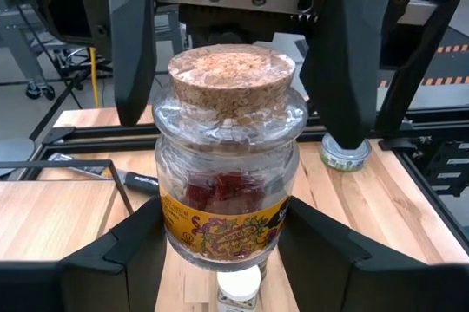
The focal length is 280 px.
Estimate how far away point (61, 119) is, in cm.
74.7
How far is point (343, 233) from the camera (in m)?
0.071
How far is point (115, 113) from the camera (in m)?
0.749
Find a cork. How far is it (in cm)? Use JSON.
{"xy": [231, 81], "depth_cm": 6.0}
